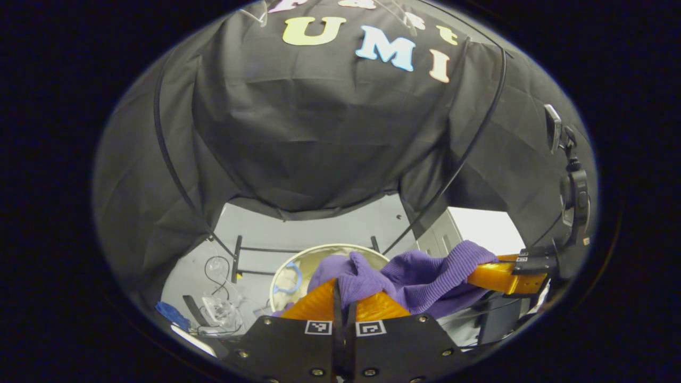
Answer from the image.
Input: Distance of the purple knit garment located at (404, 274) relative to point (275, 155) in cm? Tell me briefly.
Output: My estimate is 88.3 cm.
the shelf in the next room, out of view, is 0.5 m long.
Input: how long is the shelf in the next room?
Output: it's 0.5 m long.
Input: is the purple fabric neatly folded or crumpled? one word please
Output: crumpled
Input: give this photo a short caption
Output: robot grippers holding purple knit fabric
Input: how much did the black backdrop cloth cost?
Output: i can't tell what it cost from a photo.
